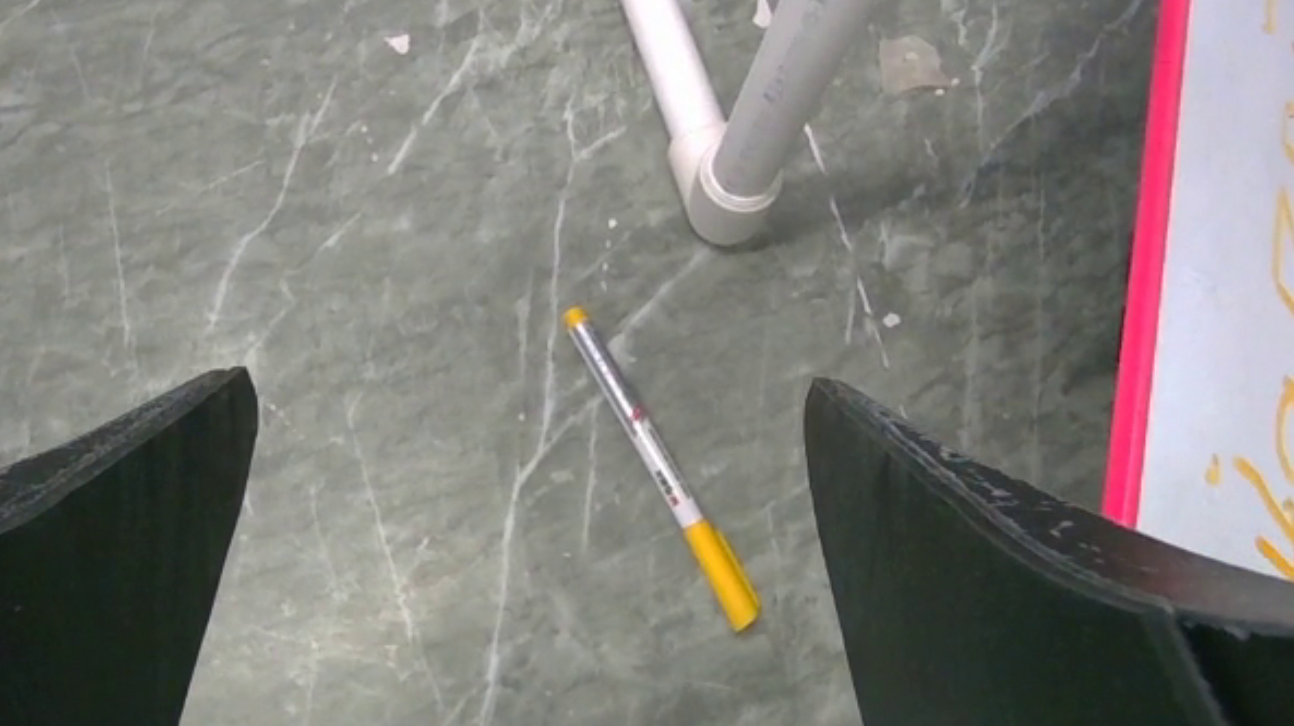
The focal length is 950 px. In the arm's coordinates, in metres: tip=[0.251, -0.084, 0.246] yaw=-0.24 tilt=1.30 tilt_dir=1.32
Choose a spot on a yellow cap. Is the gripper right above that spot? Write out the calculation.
Yellow cap: at (708, 541)
Spot straight below the gripper: (520, 573)
Offset right in the image ≈ 0.071 m
Offset up in the image ≈ 0.011 m
Image right, in the arm's axes = (cos(yaw), sin(yaw)) = (cos(-0.24), sin(-0.24)) = (0.971, -0.238)
Image up, in the arm's axes = (-sin(yaw), cos(yaw)) = (0.238, 0.971)
Move = offset right × image right + offset up × image up = 0.071 × (0.971, -0.238) + 0.011 × (0.238, 0.971) = (0.072, -0.006) m
Target = tip + move = (0.251, -0.084) + (0.072, -0.006) = (0.323, -0.090) m
Distance to move = √(0.072² + (-0.006)²) = 0.072 m
Lined up (within 0.02 m)? 0.072 ≥ 0.02, so no
